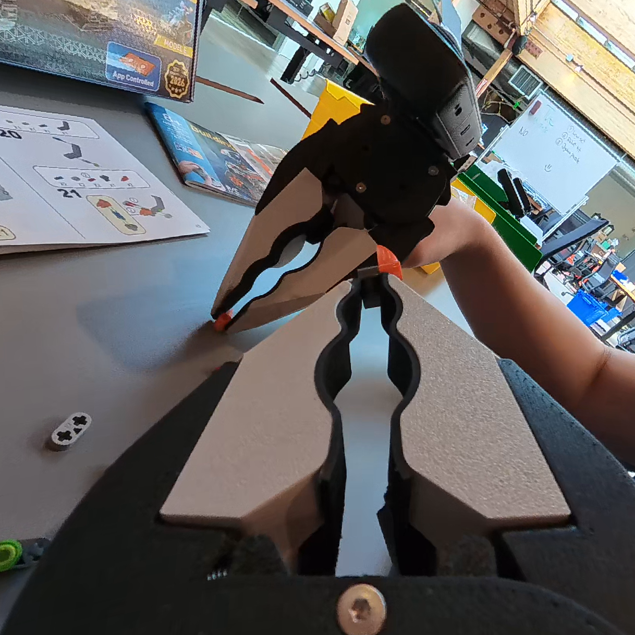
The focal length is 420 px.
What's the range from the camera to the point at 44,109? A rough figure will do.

32 cm

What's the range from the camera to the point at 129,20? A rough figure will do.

35 cm

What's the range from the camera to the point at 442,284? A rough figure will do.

58 cm

